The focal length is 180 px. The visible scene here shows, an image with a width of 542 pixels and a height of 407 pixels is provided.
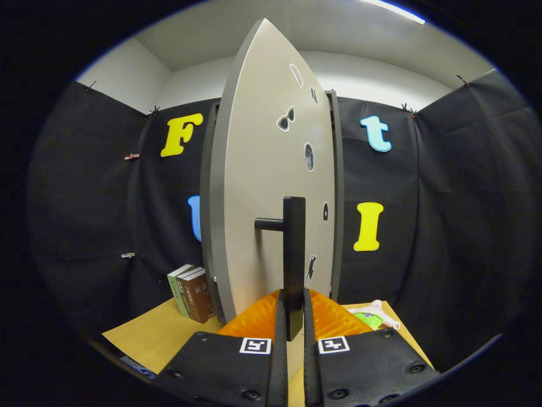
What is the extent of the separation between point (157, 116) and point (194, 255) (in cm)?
118.5

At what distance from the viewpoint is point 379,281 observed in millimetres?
902

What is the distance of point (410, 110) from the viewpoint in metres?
0.859

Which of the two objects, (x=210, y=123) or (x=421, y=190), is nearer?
(x=210, y=123)

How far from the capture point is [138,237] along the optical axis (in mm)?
933

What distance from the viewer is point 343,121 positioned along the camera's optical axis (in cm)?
95.4

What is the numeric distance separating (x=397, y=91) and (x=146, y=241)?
212.2cm

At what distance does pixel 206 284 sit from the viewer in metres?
0.674

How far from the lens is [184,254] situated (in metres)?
0.950

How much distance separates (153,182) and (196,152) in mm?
347

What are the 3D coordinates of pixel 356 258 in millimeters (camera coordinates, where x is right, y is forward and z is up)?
(487, 942, -361)

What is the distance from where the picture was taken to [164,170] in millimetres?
1000

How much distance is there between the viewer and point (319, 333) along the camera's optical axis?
72mm

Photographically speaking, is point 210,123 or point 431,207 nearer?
point 210,123

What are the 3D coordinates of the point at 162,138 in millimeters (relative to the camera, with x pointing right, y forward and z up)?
(-746, 1029, 501)

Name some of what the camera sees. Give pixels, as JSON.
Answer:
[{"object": "cabinet door", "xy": [268, 186]}, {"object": "bench", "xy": [155, 333]}]

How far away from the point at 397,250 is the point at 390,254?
0.051 metres
